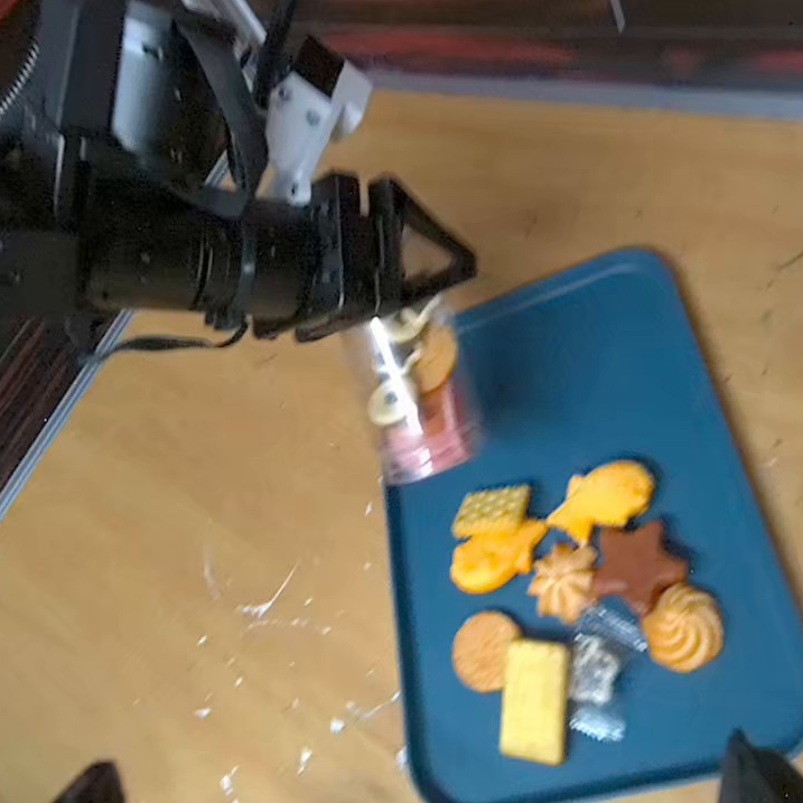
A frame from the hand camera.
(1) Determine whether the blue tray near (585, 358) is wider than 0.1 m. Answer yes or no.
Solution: yes
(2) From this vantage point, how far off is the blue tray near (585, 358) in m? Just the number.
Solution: 0.507
